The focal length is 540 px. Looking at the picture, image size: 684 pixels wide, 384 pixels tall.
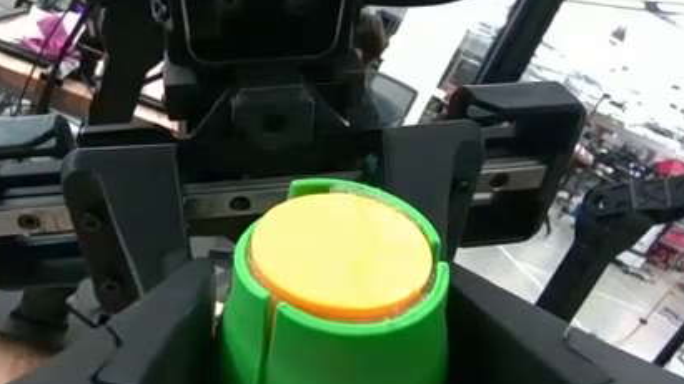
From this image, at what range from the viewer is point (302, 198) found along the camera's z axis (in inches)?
3.55

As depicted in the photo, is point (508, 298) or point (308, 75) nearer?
point (508, 298)

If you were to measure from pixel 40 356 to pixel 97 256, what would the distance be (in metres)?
0.528

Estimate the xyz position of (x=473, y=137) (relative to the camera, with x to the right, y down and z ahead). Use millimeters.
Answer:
(34, -15, 149)

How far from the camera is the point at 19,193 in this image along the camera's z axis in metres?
0.144

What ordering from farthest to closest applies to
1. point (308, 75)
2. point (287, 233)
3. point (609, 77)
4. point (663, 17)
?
point (609, 77), point (663, 17), point (308, 75), point (287, 233)

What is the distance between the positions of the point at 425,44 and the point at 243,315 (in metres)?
3.828

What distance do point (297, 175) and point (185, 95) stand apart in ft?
0.131

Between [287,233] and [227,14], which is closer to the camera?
[287,233]

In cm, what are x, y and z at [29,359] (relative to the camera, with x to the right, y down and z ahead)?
(-34.4, 18.6, 55.5)

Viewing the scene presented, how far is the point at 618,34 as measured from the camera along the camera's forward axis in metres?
4.799

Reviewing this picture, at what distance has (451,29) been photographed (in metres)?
3.651

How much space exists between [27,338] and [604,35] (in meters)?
5.223

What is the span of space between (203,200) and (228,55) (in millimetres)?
42

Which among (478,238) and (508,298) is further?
(478,238)

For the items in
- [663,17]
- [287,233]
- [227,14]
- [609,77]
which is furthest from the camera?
[609,77]

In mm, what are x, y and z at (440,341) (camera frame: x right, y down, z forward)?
(14, 22, 82)

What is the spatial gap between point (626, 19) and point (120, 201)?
5.387 meters

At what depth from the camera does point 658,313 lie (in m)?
4.536

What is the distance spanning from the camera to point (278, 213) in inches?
3.40

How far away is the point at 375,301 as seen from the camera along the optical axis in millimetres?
75

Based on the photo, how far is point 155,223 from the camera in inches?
5.08

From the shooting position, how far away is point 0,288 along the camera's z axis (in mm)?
157
